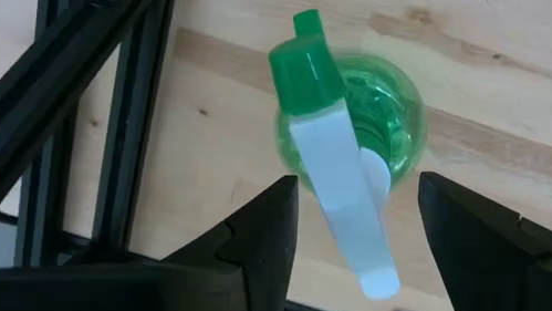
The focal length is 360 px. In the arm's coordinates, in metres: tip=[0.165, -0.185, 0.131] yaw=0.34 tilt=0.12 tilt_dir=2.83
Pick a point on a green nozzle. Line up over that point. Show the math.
Green nozzle: pixel (309, 81)
Going straight down, the gripper lands at: (355, 185)
Gap right in the picture: about -0.011 m
Gap up in the picture: about 0.036 m
Picture right, in the arm's axes = (cos(yaw), sin(yaw)) = (cos(0.34), sin(0.34)) = (0.943, 0.333)
Picture up, in the arm's axes = (-sin(yaw), cos(yaw)) = (-0.333, 0.943)
Move = gap right * picture right + gap up * picture up = -0.011 * (0.943, 0.333) + 0.036 * (-0.333, 0.943) = (-0.022, 0.030) m
Goal = tip + move = (0.165, -0.185) + (-0.022, 0.030) = (0.143, -0.155) m
Distance to move = sqrt((-0.022)^2 + 0.030^2) = 0.037 m
Lined up to begin with (within 0.02 m)? 0.037 >= 0.02, so no
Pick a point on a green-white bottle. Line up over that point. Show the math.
Green-white bottle: pixel (360, 163)
Going straight down, the gripper lands at: (355, 185)
Gap right in the picture: about 0.002 m
Gap up in the picture: about 0.013 m
Picture right, in the arm's axes = (cos(yaw), sin(yaw)) = (cos(0.34), sin(0.34)) = (0.943, 0.333)
Picture up, in the arm's axes = (-sin(yaw), cos(yaw)) = (-0.333, 0.943)
Move = gap right * picture right + gap up * picture up = 0.002 * (0.943, 0.333) + 0.013 * (-0.333, 0.943) = (-0.002, 0.013) m
Goal = tip + move = (0.165, -0.185) + (-0.002, 0.013) = (0.163, -0.172) m
Distance to move = sqrt((-0.002)^2 + 0.013^2) = 0.013 m
Lined up to begin with (within 0.02 m)? 0.013 < 0.02, so yes
